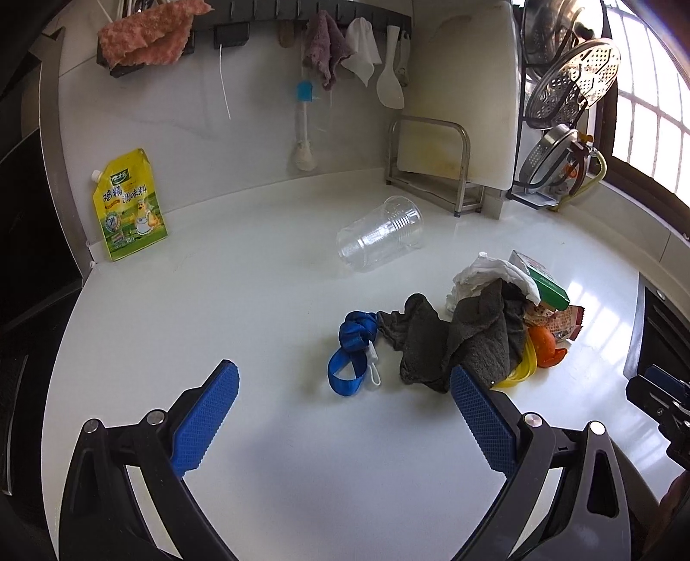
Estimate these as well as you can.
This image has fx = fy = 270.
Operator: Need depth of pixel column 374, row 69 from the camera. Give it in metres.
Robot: 0.385 m.
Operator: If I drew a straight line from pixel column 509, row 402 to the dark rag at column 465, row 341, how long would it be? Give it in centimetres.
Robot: 10.5 cm.
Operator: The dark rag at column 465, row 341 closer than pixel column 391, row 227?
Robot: Yes.
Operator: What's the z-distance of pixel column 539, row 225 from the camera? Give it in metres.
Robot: 0.445 m.
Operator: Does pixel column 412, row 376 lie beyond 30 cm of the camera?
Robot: No.
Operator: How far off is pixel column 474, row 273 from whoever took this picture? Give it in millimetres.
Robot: 198 mm.
